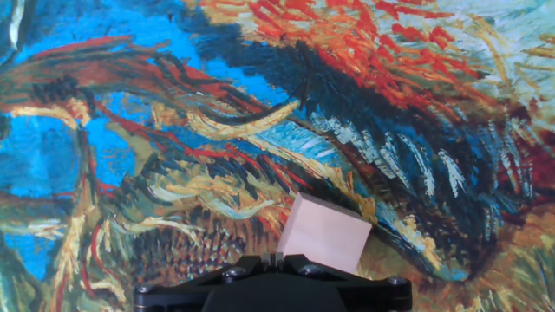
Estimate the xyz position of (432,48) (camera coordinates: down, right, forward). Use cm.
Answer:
(-9.7, 14.1, 36.6)

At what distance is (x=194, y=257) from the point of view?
14.43 inches

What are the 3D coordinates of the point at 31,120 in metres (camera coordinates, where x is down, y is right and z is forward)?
(-0.029, -0.226, 0.358)

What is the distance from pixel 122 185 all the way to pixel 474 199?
0.329 metres

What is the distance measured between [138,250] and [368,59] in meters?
0.278

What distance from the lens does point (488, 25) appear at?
1.203 ft

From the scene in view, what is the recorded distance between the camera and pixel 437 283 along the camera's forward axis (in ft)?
1.225

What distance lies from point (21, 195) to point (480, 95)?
435mm

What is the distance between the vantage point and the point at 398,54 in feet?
1.198

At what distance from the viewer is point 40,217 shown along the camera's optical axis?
362 mm

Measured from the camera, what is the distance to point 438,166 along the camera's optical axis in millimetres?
369

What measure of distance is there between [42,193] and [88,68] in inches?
4.79

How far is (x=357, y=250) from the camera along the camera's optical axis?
1.023ft

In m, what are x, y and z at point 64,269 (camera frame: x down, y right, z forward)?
(0.108, -0.199, 0.364)

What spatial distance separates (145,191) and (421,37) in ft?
0.960

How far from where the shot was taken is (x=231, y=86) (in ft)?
1.188

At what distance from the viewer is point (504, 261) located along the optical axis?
37.4 centimetres

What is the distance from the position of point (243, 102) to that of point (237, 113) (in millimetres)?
11
